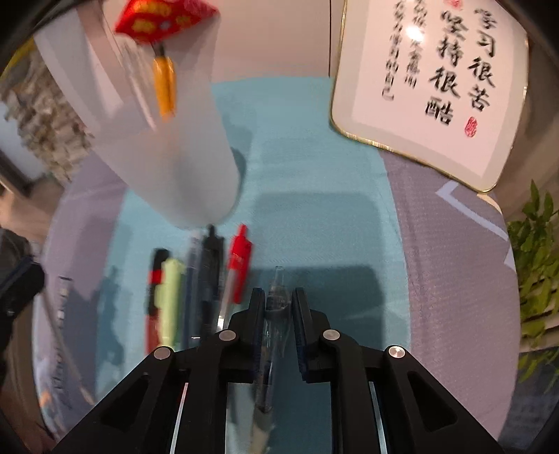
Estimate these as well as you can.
### closer one? the surface at (301,121) / the surface at (273,198)
the surface at (273,198)

### Give the depth of the surface at (364,189) relative to the camera. No need to be exact. Spell it out.
six inches

### whether the surface at (403,220) is farther from the viewer than the surface at (298,332)
(yes/no)
yes

### Is the surface at (105,204) at less than 3 inches from the camera? (yes/no)
no

